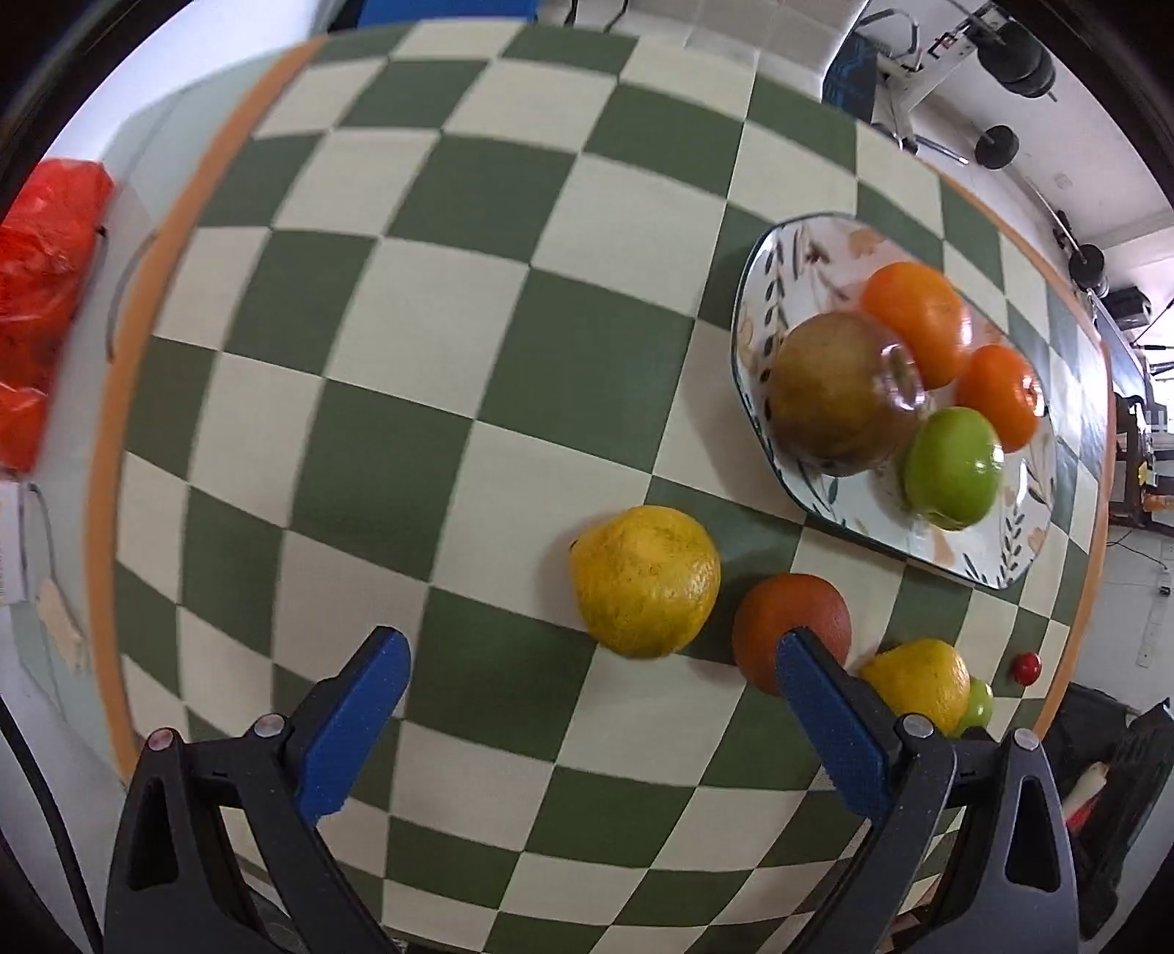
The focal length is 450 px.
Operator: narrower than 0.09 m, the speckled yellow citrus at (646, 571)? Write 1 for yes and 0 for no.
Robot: 1
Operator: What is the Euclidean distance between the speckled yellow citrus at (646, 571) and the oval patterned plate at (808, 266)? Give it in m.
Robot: Straight line: 0.169 m.
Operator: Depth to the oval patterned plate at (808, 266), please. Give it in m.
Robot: It's 0.182 m away.
